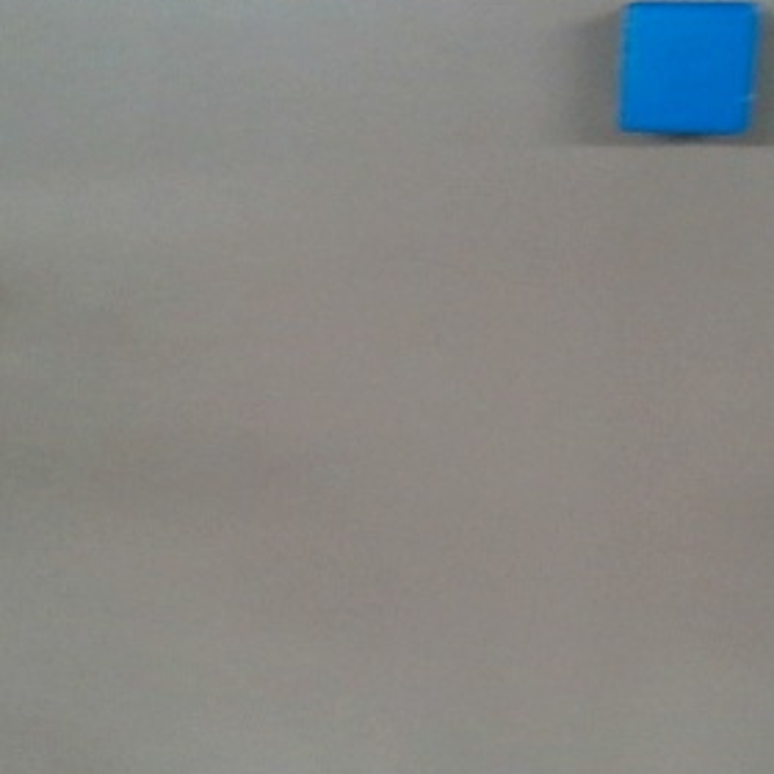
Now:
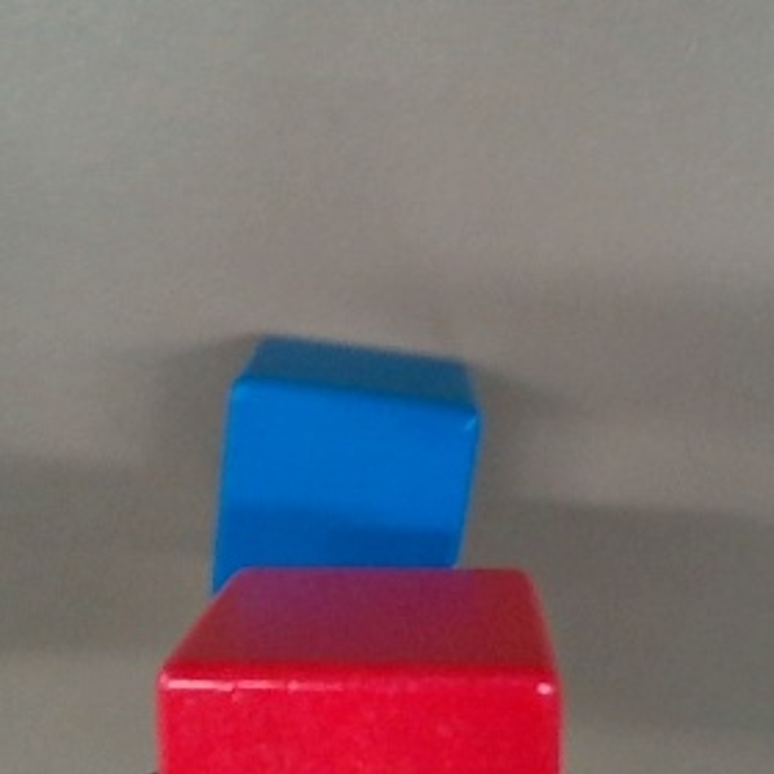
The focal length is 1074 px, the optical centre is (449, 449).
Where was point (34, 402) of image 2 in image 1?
[514, 63]
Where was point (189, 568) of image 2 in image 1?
[599, 152]
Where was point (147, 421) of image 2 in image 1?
[574, 66]
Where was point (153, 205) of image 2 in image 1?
out of view
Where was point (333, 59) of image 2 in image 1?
out of view
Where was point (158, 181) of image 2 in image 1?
out of view
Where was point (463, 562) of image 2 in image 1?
[756, 132]
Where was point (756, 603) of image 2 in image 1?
out of view
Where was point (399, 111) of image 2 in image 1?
out of view
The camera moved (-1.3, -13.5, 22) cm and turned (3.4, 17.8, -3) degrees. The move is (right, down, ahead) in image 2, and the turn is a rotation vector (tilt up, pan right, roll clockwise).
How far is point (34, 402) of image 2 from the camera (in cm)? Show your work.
Match in image 1: (514, 63)
Lens distortion: small
With the camera's turn undone = (514, 63) rotated by (-3.4, -17.8, 3) degrees = (196, 120)
Disparity in y = 120 − 402 = -282 px
Pixels from centre = 120 − 449 = -329 px
Depth = (focal length × move down − pixels from centre × move ahead) ÷ disparity = (1074 × (-13.5) − (-329) × 22) ÷ (-282) = (-14499 − (-7238)) ÷ (-282) = -7261 ÷ (-282) = 25.7 cm
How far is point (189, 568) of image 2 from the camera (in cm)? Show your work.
Match in image 1: (599, 152)
Lens distortion: small
With the camera's turn undone = (599, 152) rotated by (-3.4, -17.8, 3) degrees = (276, 219)
Disparity in y = 219 − 568 = -349 px
Pixels from centre = 219 − 449 = -230 px
Depth = (focal length × move down − pixels from centre × move ahead) ÷ disparity = (1074 × (-13.5) − (-230) × 22) ÷ (-349) = (-14499 − (-5060)) ÷ (-349) = -9439 ÷ (-349) = 27.0 cm
